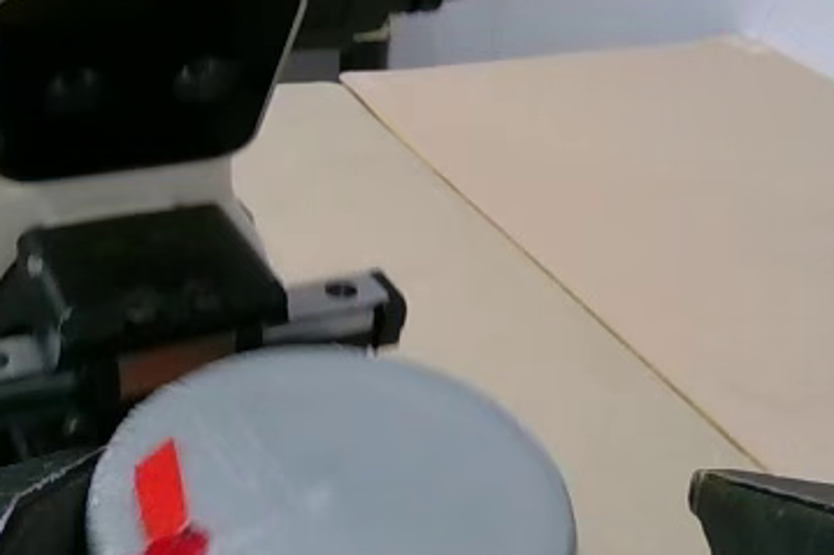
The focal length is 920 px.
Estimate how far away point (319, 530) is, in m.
0.08
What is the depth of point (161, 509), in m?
0.09
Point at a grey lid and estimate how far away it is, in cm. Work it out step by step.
Pixel: (386, 521)
Opposite edges: (89, 534), (572, 534)
Size in pixels = 572 - 89 = 483 px
True size: about 4.5 cm
Depth = focal length * true size / size in pixels = 920 * 4.5 / 483 = 8.6 cm
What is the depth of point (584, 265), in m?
0.48
